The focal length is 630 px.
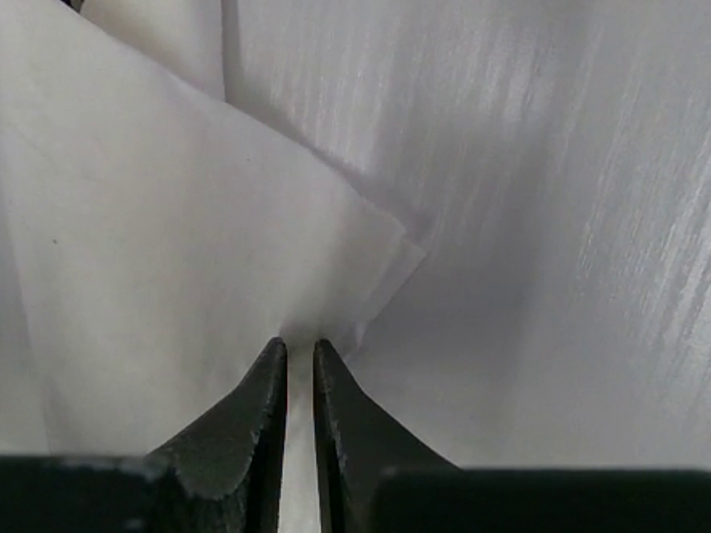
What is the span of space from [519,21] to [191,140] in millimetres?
73

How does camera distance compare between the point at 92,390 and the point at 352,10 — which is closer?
the point at 352,10

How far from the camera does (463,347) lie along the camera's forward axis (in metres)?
0.139

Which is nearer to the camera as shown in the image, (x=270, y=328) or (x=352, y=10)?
(x=352, y=10)

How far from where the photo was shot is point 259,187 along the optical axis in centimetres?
14.0

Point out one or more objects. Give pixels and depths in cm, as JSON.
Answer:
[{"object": "paper napkin", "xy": [148, 219], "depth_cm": 15.1}]

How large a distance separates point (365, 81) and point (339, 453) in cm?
7.7

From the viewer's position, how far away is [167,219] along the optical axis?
0.150 metres

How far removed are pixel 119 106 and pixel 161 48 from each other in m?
0.018

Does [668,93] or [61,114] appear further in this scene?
[61,114]

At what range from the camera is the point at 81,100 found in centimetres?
14.5

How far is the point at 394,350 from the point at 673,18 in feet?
0.273

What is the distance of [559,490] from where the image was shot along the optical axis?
0.112 ft

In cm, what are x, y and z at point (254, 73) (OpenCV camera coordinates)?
(-2.2, -4.2, 13.5)

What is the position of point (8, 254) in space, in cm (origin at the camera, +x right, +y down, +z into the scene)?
(-10.1, -0.4, 17.5)

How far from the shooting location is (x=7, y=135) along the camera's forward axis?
0.154 m

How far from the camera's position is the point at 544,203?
12.5 centimetres

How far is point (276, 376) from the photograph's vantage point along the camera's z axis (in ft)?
0.399
